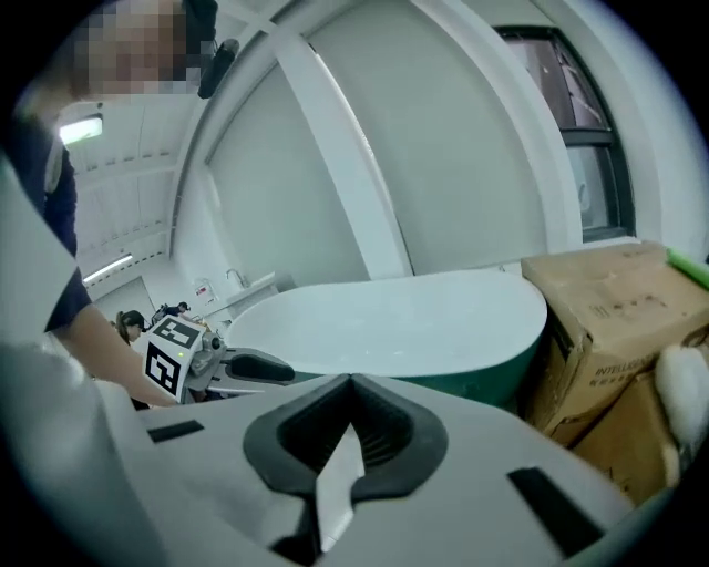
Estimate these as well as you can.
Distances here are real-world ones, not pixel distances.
how far is it the spot at x=401, y=260 to the spot at x=224, y=207
A rough figure will do.
Answer:
~195 cm.
how far is it the spot at x=356, y=161 to the spot at x=266, y=229
A rough figure will do.
Answer:
~99 cm.
how far is it the spot at x=267, y=305 to the spot at x=236, y=228
A rough figure will do.
Answer:
~116 cm.
Find the distance between the spot at x=464, y=232 and the camera. A rough figure will do.
Answer:
~75 cm.
The spot at x=266, y=229 and the spot at x=401, y=260: which is further from the camera?
Answer:
The spot at x=266, y=229.
I want to know how far the spot at x=236, y=228 is from the camera. A rough figure will do.
Answer:
~150 cm.
Are the camera and the spot at x=267, y=305 more than 54 cm apart? Yes or no?
Answer:
Yes.
What margin of depth does the spot at x=224, y=207 have over the spot at x=356, y=161? A rough figure will do.
Answer:
~77 cm.
